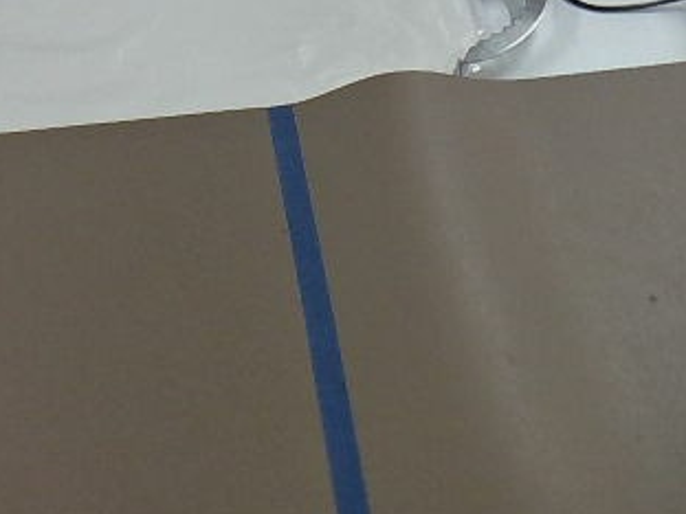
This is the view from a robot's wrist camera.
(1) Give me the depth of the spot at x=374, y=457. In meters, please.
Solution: 0.328 meters
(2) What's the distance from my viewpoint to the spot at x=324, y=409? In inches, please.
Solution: 13.4 inches
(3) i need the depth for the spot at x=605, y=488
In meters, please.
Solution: 0.320 meters
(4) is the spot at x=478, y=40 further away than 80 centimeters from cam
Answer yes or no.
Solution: no
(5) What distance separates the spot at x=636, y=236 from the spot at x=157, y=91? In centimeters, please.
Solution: 29.0 centimeters
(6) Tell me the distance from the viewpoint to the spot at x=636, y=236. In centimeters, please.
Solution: 38.1 centimeters
